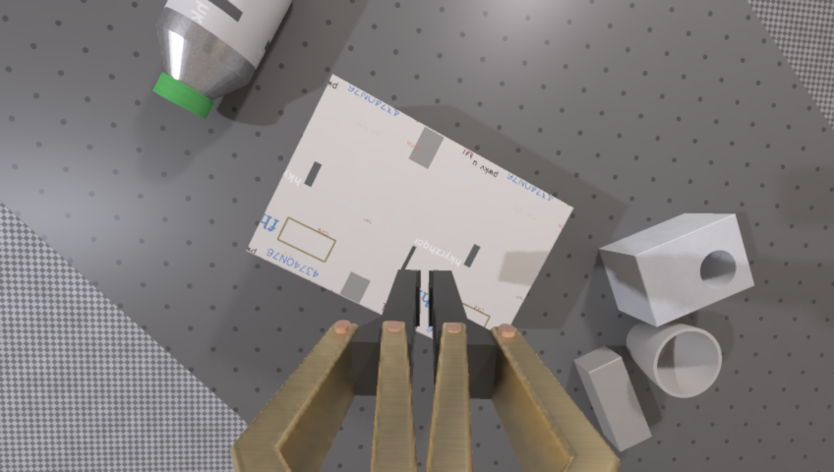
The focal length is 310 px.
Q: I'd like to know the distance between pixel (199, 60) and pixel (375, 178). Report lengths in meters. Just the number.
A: 0.127
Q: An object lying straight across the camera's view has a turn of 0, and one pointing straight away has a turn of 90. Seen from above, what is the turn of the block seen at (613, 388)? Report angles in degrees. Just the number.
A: 66
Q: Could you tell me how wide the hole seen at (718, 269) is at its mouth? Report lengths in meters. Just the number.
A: 0.029
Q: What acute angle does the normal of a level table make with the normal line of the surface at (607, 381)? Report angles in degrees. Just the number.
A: 0
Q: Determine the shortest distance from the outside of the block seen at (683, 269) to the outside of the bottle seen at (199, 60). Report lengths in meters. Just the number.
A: 0.296
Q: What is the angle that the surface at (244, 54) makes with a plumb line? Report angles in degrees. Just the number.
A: 18
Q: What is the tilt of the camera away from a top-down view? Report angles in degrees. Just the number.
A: 7
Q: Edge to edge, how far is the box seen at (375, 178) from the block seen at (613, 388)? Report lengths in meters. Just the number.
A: 0.099
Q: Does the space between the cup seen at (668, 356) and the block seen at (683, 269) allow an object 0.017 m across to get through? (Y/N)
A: N
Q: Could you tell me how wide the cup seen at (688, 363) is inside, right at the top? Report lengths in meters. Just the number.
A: 0.050
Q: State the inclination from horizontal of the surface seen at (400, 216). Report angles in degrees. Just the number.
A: 0
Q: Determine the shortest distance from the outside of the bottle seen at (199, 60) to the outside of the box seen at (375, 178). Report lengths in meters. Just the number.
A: 0.061
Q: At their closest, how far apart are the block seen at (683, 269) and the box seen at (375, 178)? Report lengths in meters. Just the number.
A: 0.071
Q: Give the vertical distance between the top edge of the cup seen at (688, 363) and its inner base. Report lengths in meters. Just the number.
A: 0.035
